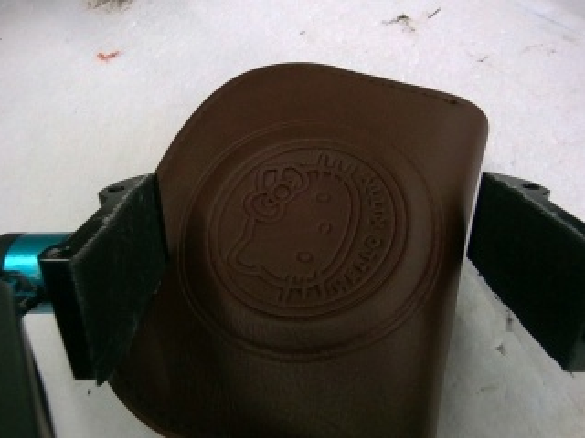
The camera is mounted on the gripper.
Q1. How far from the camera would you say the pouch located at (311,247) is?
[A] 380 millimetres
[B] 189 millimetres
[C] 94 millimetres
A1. C

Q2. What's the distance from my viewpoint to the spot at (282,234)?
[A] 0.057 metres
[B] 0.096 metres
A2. B

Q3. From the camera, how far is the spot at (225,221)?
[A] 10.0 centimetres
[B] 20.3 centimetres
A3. A

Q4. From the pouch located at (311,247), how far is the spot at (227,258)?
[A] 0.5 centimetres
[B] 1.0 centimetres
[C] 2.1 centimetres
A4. C

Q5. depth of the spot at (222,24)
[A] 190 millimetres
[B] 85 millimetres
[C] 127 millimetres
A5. A

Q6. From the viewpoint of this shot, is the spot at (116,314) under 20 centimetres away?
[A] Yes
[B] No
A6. A

